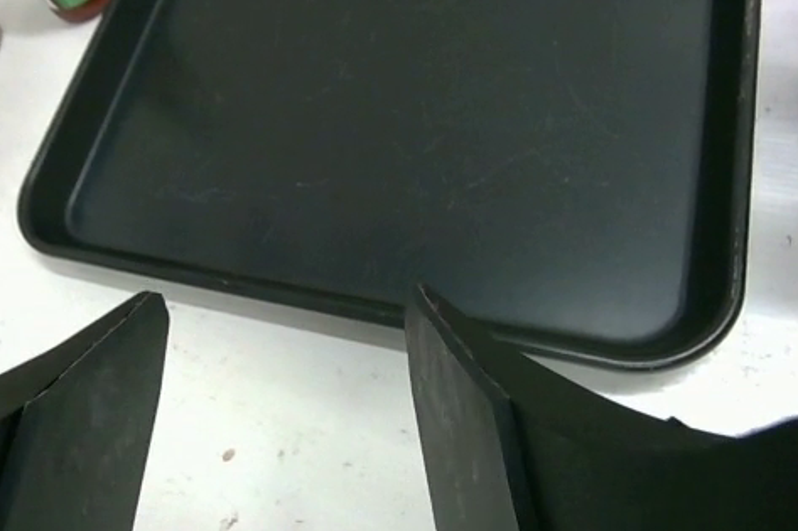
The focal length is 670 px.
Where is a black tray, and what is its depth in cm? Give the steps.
Location: (478, 93)
Edges: (71, 86), (752, 127)
Size in pixels = √((752 - 71)² + (127 - 86)²) = 682 px
Actual size ≈ 33.8 cm
Distance = focal length · actual size / size in pixels = 670 · 33.8 / 682 = 33.2 cm
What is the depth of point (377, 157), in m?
0.326
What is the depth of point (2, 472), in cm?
7.2
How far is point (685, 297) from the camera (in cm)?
25.4
